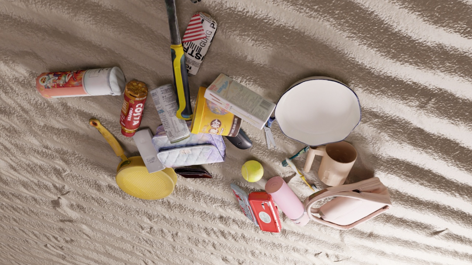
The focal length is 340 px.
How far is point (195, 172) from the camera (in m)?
1.034
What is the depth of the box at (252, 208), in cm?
109.8
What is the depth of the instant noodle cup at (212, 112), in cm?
84.9
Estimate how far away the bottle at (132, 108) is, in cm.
91.7
